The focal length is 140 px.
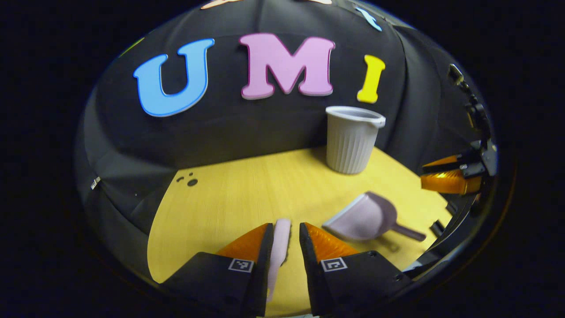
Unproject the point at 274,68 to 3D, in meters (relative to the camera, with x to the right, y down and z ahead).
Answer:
(-0.023, -0.326, 0.341)

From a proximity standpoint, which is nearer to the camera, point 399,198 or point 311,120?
point 399,198

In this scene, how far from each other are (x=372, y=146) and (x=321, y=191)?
10.07 inches

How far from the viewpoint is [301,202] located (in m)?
0.40

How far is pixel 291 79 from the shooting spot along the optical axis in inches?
15.05

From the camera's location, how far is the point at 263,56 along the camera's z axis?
0.30 metres

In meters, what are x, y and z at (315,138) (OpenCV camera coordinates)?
(0.146, -0.118, 0.600)

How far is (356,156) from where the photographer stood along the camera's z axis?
1.425 feet

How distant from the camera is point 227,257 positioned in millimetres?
74

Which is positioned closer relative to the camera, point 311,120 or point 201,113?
point 201,113

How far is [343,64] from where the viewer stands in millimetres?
370

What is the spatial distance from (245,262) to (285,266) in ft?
0.76

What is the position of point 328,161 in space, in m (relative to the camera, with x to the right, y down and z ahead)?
(0.181, -0.005, 0.530)

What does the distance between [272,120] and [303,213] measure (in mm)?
362

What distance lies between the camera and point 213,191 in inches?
17.40

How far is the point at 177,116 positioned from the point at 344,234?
62.2 cm

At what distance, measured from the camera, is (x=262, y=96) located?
0.41 meters

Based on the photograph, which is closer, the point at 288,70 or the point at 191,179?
the point at 288,70

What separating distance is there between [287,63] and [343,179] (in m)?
0.48

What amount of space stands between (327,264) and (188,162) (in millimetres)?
613

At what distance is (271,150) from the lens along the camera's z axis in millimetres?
591
